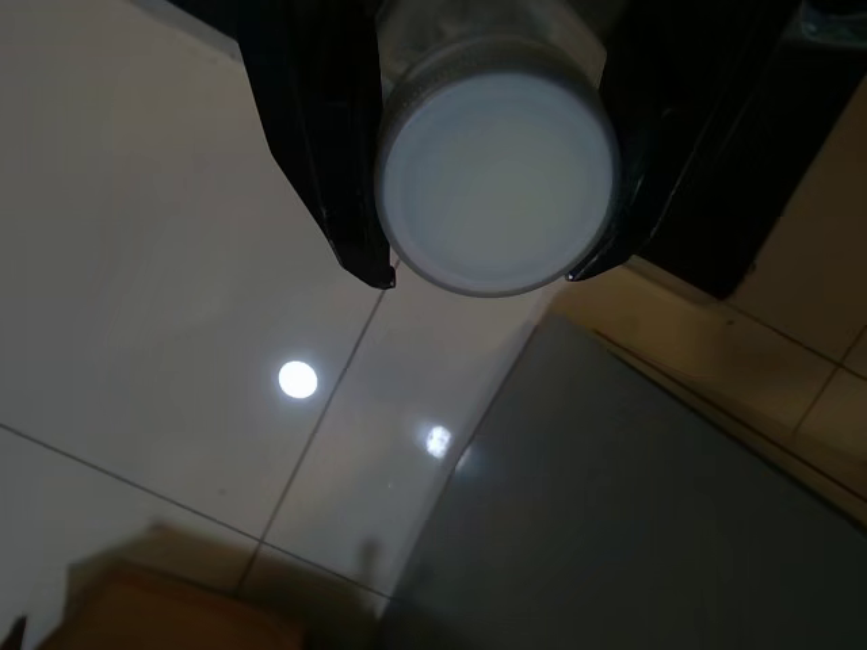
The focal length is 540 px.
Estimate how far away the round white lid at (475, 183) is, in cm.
7.6
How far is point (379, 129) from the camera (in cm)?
7.3
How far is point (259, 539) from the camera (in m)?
0.812
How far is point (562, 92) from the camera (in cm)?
6.8
